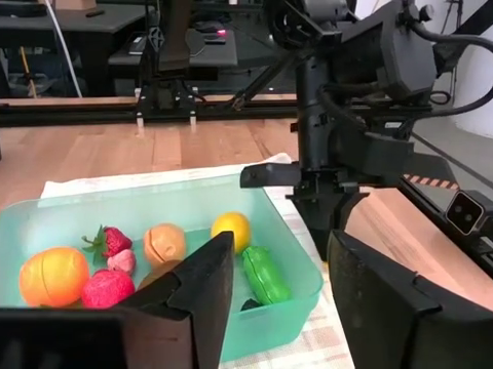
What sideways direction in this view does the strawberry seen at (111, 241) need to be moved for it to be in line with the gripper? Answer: right
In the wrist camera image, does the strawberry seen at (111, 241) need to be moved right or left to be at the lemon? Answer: right
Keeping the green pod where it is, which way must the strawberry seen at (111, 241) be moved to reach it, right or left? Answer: right
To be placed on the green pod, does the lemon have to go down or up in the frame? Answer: down
